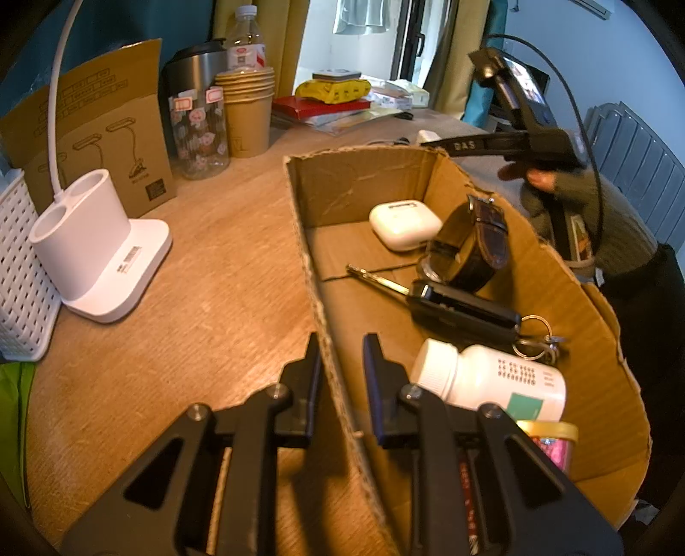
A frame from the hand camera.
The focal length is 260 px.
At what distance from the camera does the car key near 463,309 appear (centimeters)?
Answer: 12 cm
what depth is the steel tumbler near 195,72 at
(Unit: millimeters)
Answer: 217 mm
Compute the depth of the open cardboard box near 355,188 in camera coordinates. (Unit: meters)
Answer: 0.19 m
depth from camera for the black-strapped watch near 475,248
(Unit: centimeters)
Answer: 12 cm
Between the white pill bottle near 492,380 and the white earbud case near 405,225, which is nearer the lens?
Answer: the white pill bottle
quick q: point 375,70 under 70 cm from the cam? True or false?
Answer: false
